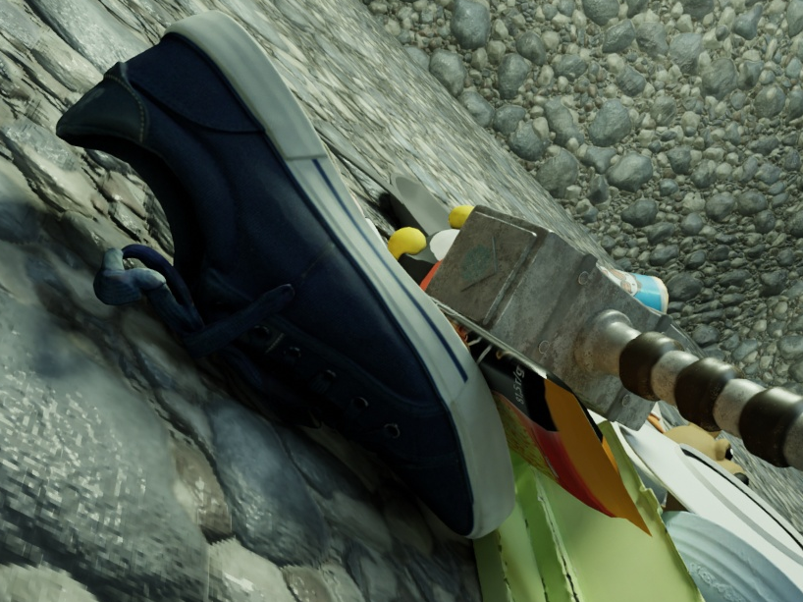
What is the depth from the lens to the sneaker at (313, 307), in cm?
42.9
